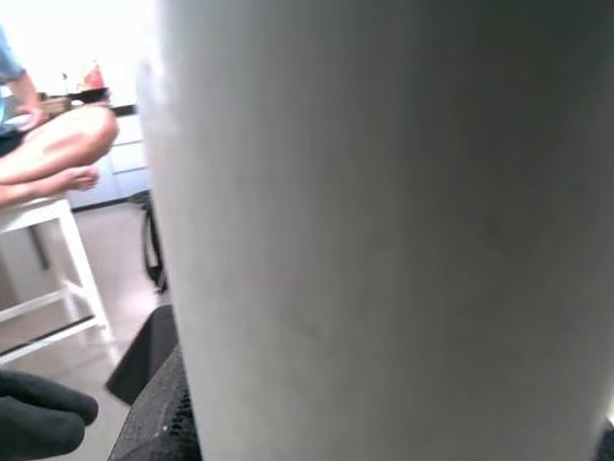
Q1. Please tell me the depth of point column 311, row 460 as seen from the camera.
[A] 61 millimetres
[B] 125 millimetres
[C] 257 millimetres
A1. A

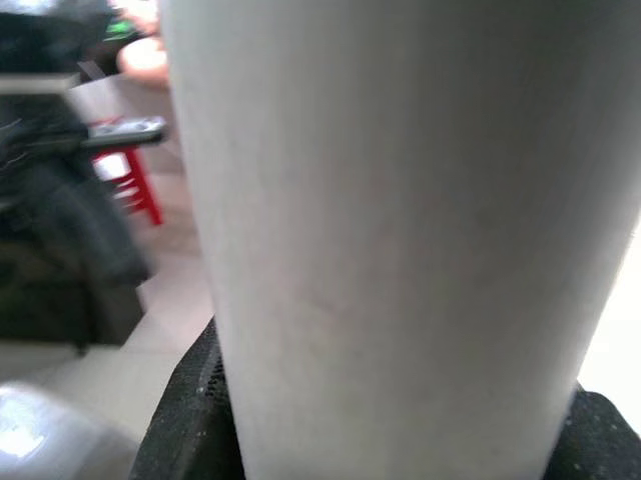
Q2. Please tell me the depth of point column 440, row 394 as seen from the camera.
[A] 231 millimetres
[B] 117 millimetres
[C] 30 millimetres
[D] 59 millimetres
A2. D

